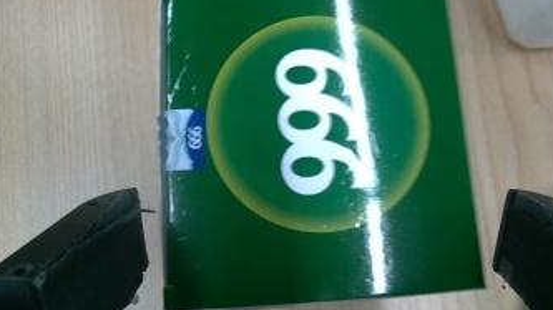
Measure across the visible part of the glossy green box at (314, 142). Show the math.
Actual span ≈ 7.3 cm
Edge pixels: (163, 146), (464, 140)
Span in pixels = √((464 − 163)² + (146 − 140)²) = 301 px
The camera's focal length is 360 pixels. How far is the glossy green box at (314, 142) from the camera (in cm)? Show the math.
Depth = focal length × actual span / span in pixels = 360 × 7.3 / 301 = 8.7 cm
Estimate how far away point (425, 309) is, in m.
0.156
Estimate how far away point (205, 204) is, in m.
0.085
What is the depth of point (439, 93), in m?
0.090
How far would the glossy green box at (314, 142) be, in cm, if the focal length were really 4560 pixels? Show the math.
Depth = focal length × actual span / span in pixels = 4560 × 7.3 / 301 = 110.6 cm
